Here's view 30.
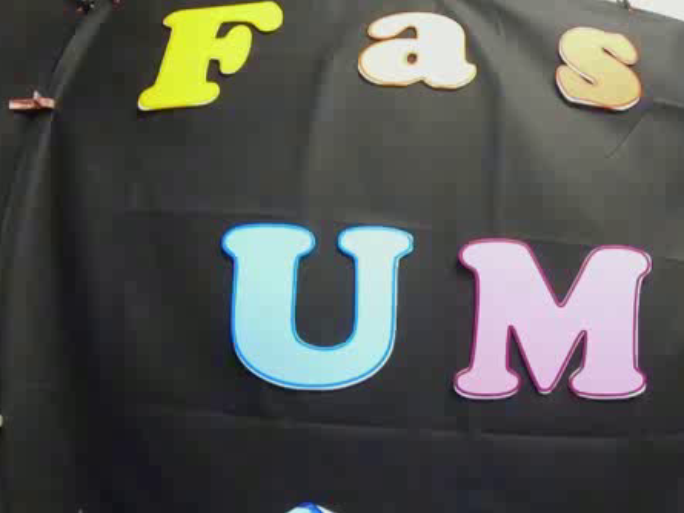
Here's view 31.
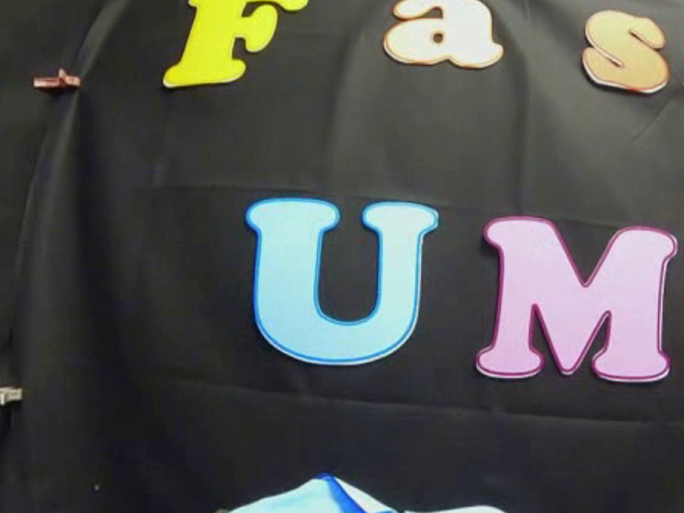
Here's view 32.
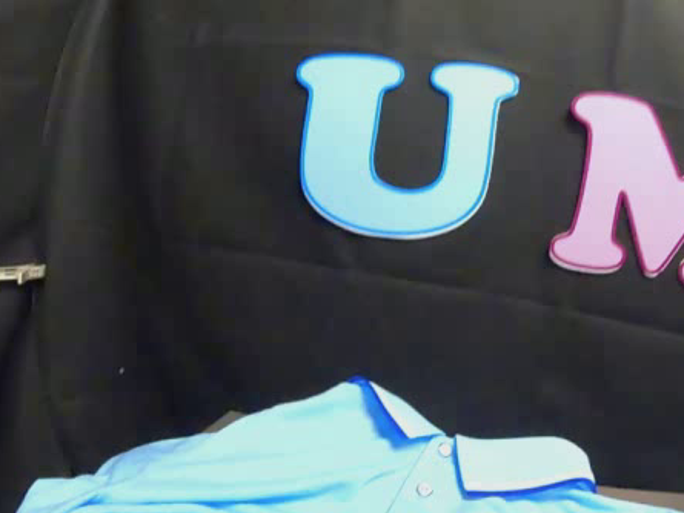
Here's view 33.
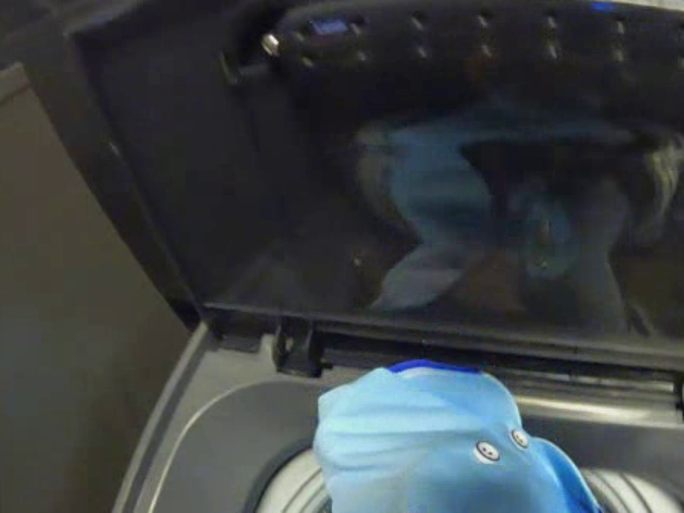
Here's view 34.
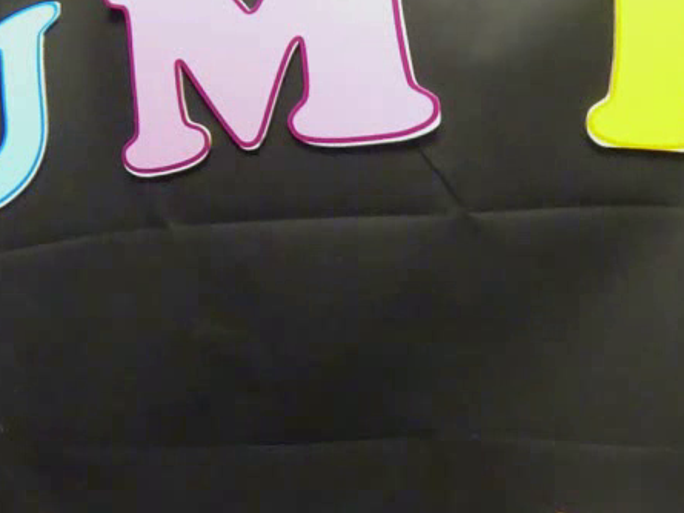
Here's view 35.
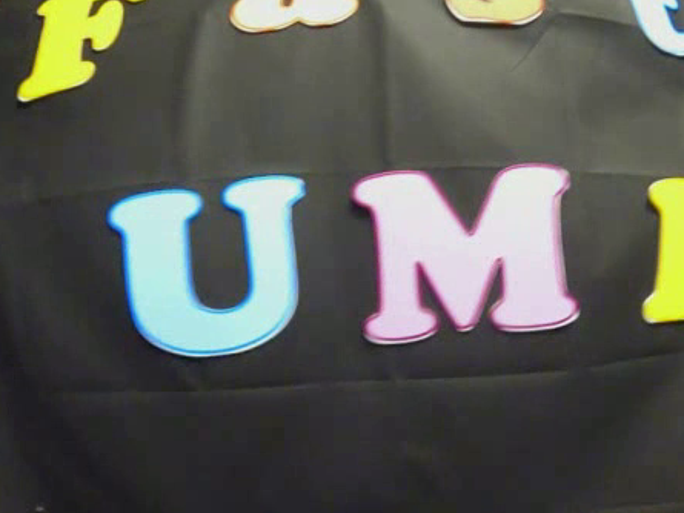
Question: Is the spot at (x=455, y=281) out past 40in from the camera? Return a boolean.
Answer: false

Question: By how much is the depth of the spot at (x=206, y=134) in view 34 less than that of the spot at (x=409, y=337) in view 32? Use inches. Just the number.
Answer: 9

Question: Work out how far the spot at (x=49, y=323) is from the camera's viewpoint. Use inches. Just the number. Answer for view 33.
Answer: 10

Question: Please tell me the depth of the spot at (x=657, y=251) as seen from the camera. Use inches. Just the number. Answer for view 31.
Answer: 30

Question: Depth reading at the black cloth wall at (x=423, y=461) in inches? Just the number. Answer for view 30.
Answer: 30

